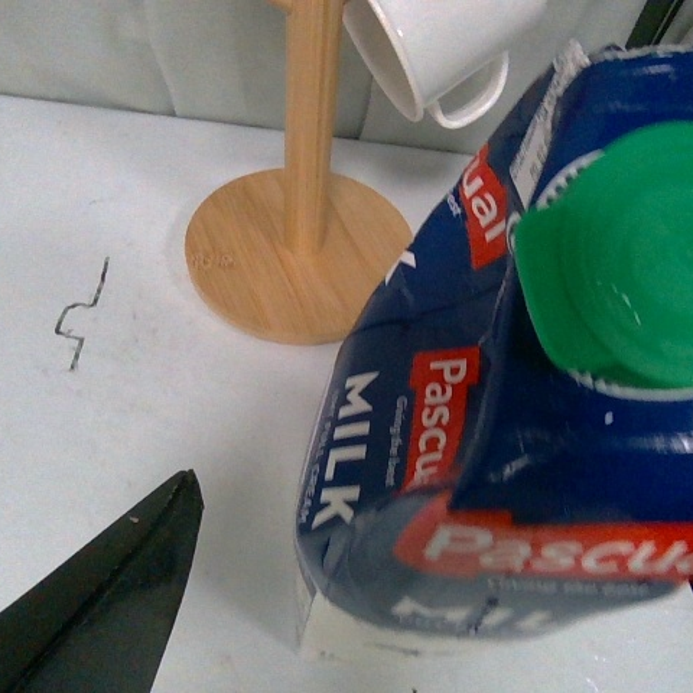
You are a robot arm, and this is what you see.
**Question:** which way in the cam pic up or down so the jaws face the cup at (420, 46)
(A) down
(B) up
**Answer:** (B) up

**Question:** How far must the end effector move forward until its tips are level with the cup at (420, 46)?
(A) 6 inches
(B) 3 inches
**Answer:** (A) 6 inches

